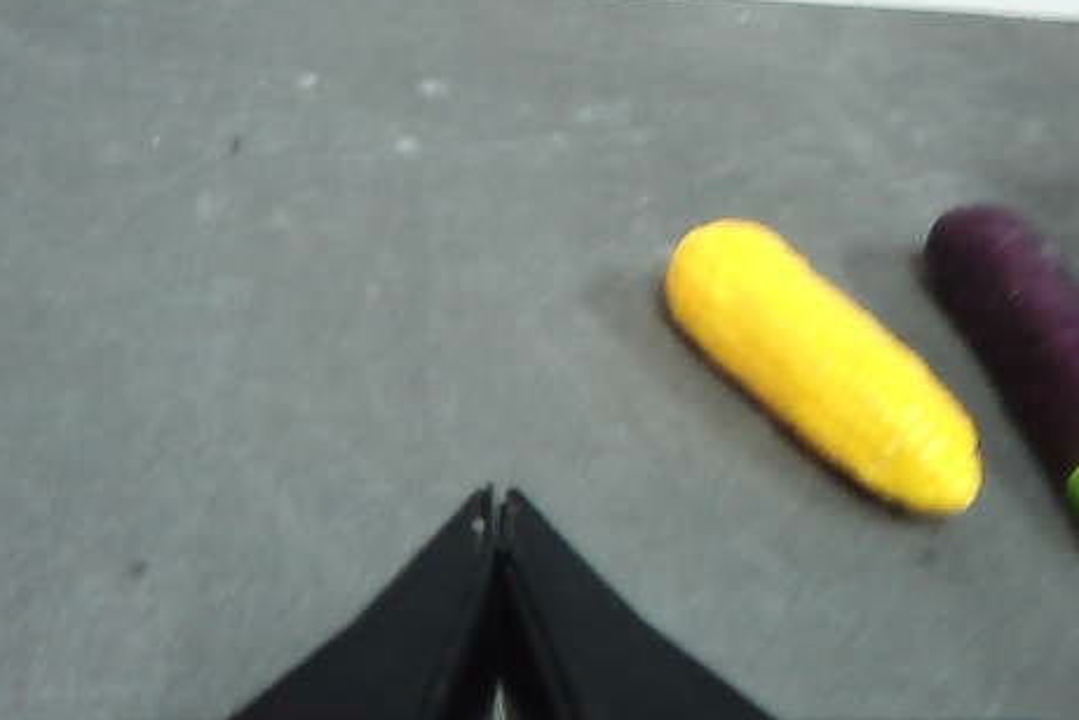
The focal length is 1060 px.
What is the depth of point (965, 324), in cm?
41.1
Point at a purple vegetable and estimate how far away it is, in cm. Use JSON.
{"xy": [1002, 280], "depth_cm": 38.9}
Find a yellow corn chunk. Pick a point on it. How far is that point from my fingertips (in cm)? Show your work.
Where the fingertips would meet: at (495, 526), depth ≈ 13.3 cm
Yellow corn chunk: at (772, 322), depth ≈ 34.4 cm
Ahead = object depth − fingertip depth = 34.4 − 13.3 = 21.1 cm
Right of the fingertips ≈ 8.9 cm
Down from the fingertips ≈ -2.3 cm
Straight-line distance = √(ahead² + right² + down²) = √(21.1² + 8.9² + (-2.3)²) = 23.0 cm
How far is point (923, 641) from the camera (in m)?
0.280
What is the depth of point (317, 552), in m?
0.281
